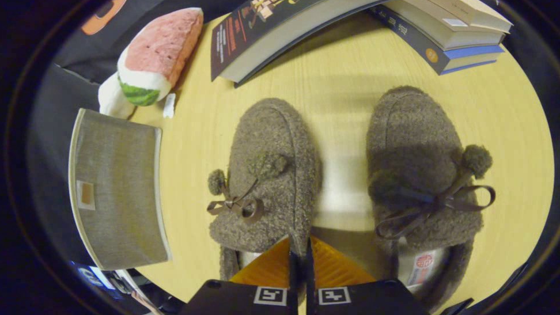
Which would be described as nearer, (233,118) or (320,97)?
(320,97)

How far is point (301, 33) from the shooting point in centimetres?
16.3

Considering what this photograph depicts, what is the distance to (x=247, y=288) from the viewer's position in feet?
0.22

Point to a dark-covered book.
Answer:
(290, 11)

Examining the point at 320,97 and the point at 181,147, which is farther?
the point at 181,147

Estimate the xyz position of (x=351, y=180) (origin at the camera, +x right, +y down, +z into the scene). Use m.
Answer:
(0.067, 0.025, 0.166)

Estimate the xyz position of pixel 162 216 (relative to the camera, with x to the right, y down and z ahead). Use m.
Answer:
(-0.212, 0.116, 0.262)

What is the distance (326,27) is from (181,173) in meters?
0.34

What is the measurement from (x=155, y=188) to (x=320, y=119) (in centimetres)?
29.6

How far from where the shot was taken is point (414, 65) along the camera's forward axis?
15.3 centimetres

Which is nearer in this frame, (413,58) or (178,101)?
(413,58)

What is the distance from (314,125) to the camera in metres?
0.19

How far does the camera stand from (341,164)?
17.2 cm

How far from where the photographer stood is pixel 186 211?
0.24 meters

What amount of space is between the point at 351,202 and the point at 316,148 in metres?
0.07

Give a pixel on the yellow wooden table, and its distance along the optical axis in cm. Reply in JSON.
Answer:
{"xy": [336, 74], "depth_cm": 19.1}

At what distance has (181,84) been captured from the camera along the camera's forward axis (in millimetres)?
305

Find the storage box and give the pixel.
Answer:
(117,194)

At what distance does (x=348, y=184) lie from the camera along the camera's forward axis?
0.17m

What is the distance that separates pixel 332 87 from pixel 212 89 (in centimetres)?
18.6

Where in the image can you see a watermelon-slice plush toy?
[155, 60]
